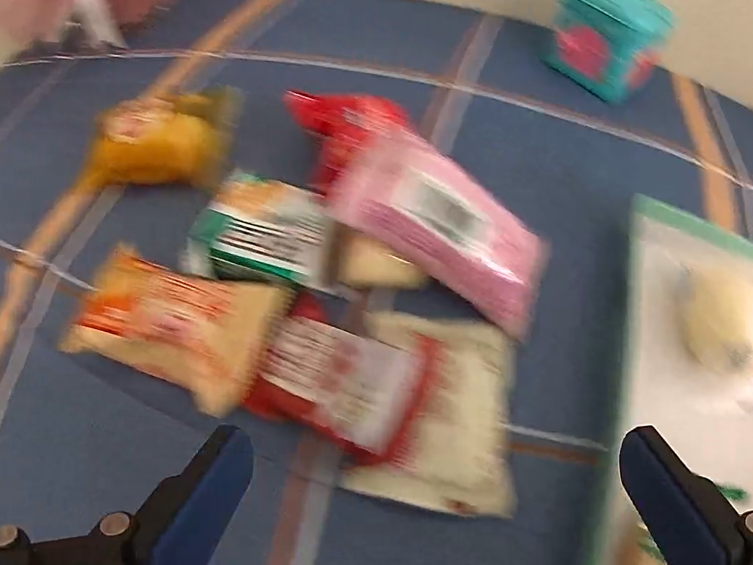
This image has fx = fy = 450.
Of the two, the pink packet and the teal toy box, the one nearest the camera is the pink packet.
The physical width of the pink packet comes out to 44 millimetres.
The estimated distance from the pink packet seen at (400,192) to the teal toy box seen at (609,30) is 234 millimetres.
